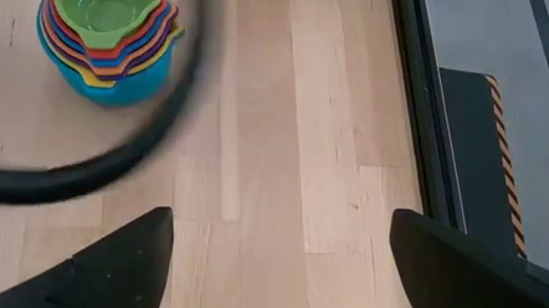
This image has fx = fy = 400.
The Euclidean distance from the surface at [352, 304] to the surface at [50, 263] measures 0.203 metres.
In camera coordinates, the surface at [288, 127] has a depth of 0.317 metres.
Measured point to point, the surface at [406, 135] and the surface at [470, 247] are 0.275 metres apart.
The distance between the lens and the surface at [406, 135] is 0.342 metres.
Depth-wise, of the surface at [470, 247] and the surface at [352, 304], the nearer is the surface at [470, 247].
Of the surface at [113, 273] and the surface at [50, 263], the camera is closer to the surface at [113, 273].
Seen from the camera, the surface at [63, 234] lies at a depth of 0.251 metres.
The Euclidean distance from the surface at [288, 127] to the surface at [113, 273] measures 0.256 metres.
